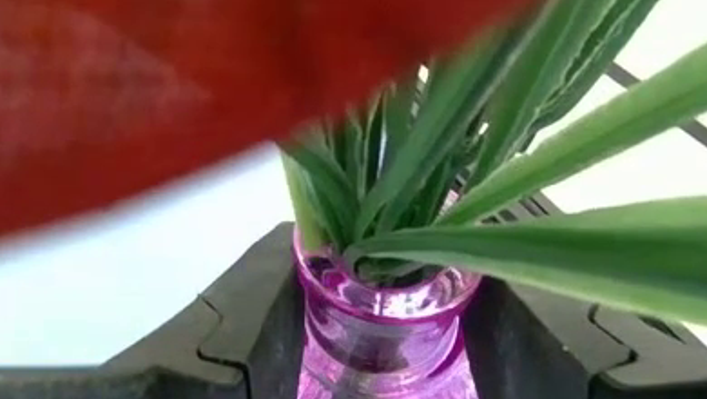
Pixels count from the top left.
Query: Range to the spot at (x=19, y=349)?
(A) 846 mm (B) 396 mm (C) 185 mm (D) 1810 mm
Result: C
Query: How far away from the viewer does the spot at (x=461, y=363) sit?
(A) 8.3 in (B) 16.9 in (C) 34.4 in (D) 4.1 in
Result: D
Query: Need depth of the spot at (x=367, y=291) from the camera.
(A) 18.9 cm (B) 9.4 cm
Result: B
